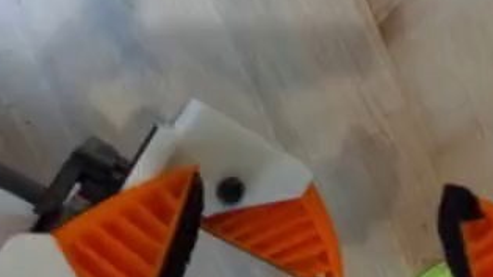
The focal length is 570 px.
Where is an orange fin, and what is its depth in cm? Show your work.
Position in the image: (280, 232)
Opposite edges: (269, 264), (310, 184)
Size in the image = sqrt((310 - 269)^2 + (264 - 184)^2) = 90 px
Actual size: about 3.7 cm
Depth = focal length * actual size / size in the image = 570 * 3.7 / 90 = 23.4 cm
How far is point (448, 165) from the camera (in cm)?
40.8
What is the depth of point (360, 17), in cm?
37.7
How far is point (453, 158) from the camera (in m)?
0.408
